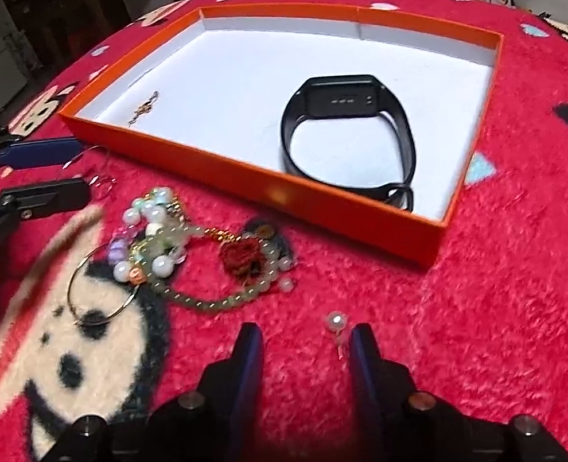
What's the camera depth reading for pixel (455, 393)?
roughly 0.104 m
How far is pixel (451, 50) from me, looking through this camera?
roughly 0.218 m
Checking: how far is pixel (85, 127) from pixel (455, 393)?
roughly 0.276 m
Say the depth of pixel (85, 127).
roughly 0.224 m
